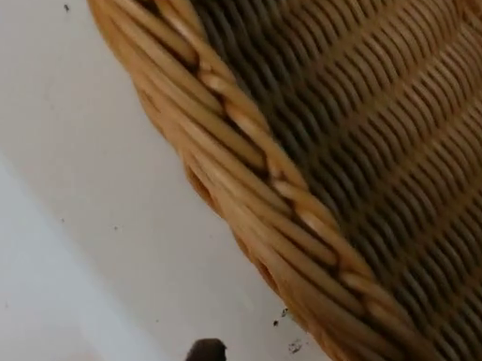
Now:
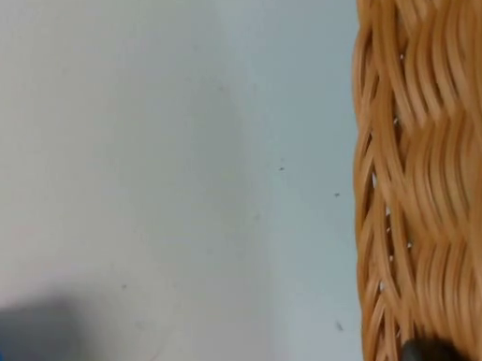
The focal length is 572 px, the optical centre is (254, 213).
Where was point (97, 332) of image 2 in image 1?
out of view
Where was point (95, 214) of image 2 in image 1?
out of view
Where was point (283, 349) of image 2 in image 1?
[191, 283]
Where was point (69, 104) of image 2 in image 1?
out of view
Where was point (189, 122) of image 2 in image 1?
out of view
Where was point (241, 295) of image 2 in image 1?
[62, 204]
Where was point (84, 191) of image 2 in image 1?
out of view
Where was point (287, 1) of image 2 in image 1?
out of view
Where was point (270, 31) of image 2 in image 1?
out of view
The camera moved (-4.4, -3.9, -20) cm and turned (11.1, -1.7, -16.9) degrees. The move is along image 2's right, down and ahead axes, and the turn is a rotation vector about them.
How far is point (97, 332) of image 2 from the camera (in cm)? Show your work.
Match in image 1: out of view, so can't triangulate
Depth by eye ≈ 32.0 cm
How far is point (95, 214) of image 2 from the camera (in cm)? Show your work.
Match in image 1: out of view, so can't triangulate
Depth by eye ≈ 33.5 cm
